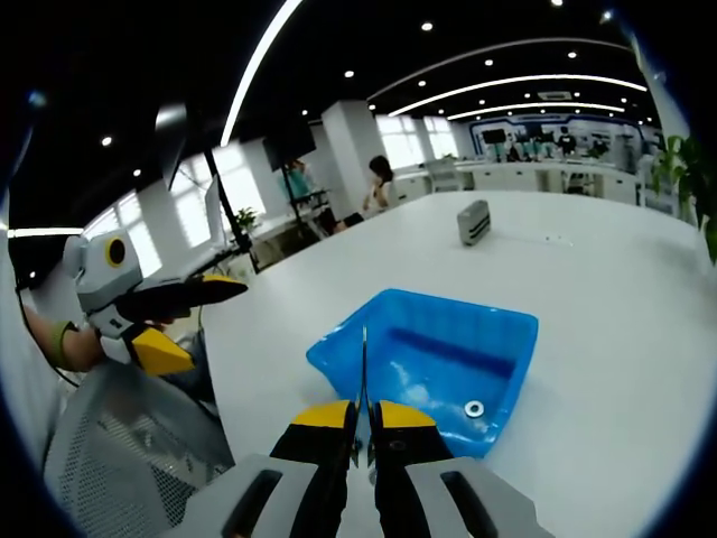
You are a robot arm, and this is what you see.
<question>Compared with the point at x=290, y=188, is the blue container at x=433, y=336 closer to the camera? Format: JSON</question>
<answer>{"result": true}</answer>
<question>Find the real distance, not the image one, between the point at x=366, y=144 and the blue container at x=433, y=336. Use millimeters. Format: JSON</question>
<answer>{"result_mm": 4232}</answer>
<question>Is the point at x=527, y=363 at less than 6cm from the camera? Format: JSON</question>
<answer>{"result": false}</answer>
